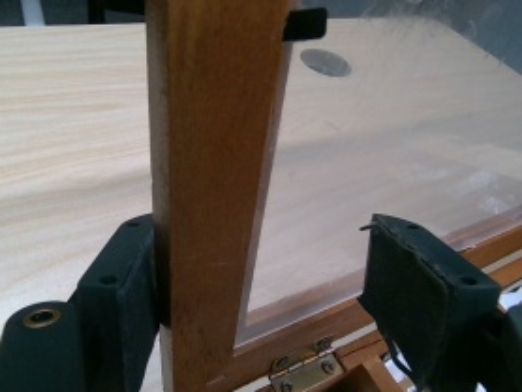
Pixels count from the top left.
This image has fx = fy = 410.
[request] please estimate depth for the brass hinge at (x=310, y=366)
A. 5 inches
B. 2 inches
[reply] A.
